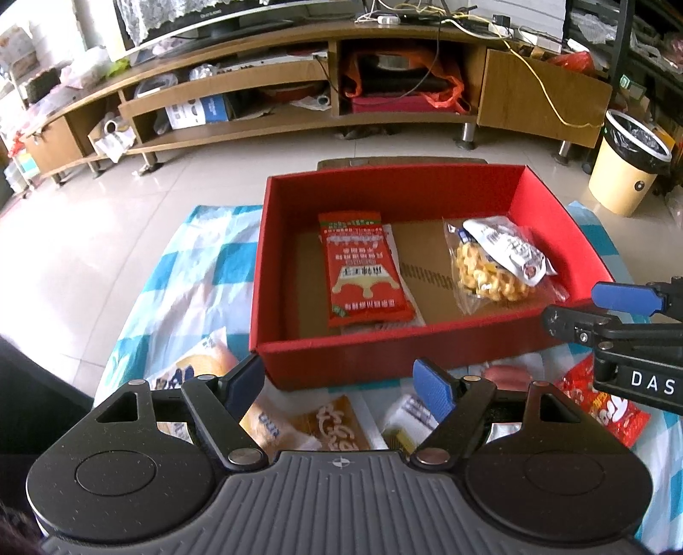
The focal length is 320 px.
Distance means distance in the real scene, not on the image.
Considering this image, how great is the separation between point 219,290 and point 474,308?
23.2 cm

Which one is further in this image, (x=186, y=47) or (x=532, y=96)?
(x=186, y=47)

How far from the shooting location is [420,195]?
1.019 ft

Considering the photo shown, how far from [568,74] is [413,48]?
44.1cm

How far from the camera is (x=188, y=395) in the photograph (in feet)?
0.276

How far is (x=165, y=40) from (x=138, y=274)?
3.164 feet

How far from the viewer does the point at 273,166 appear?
0.883 metres

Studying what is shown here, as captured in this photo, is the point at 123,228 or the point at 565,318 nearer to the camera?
the point at 565,318

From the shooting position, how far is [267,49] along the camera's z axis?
0.694 meters

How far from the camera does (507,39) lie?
56.6cm

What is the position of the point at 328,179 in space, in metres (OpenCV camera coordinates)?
(-0.013, -0.105, 0.291)

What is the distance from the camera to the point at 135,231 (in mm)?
783

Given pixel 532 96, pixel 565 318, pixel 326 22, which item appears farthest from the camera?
pixel 326 22

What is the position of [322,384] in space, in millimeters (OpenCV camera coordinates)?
(-13, 69, 223)

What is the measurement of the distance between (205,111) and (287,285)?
0.874 m

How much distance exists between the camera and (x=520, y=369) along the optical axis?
0.213 m

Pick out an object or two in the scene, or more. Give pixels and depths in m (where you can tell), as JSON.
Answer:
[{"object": "white pack", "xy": [410, 418], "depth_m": 0.197}, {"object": "red snack packet", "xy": [363, 273], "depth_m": 0.251}, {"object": "red cardboard box", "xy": [384, 359], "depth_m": 0.198}, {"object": "brown snack pack", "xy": [332, 423], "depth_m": 0.191}, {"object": "blue checked cloth", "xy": [204, 256], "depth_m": 0.318}, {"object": "bread pack", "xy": [201, 367]}]

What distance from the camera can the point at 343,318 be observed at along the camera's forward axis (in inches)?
8.86
